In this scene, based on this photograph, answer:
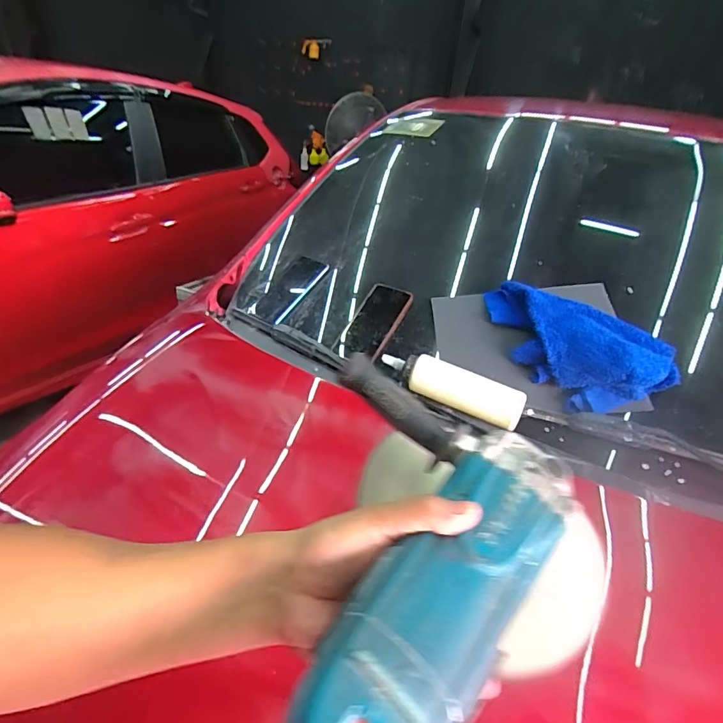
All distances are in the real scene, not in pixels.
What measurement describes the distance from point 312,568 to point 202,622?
0.239 ft

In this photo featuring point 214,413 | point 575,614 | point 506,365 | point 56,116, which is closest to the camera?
point 575,614

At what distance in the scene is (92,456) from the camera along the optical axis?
20.59 inches

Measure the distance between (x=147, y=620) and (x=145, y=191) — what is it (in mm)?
2764

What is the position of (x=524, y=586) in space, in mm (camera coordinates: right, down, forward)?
(98, 134, 265)

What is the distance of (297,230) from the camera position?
0.968 meters

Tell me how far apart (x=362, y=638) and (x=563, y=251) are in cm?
77.0

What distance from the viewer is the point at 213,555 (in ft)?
0.942

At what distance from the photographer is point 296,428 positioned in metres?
0.571

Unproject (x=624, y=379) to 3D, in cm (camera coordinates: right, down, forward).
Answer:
(34.7, 2.4, 58.5)

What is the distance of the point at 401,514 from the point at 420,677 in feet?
0.283

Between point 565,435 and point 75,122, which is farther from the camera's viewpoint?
point 75,122

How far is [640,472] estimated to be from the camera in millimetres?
578

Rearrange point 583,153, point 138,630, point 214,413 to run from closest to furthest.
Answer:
point 138,630 < point 214,413 < point 583,153

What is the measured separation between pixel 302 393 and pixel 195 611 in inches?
14.35

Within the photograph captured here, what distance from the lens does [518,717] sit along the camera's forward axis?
33.1cm

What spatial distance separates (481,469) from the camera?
0.313m

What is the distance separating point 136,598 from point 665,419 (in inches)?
25.52

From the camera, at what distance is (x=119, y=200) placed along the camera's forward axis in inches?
97.19

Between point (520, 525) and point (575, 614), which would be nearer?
point (520, 525)

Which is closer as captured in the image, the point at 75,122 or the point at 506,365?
the point at 506,365

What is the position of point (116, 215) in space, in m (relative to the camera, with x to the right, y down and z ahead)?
(-1.333, -0.795, 2.414)

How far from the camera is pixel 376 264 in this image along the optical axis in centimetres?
89.7
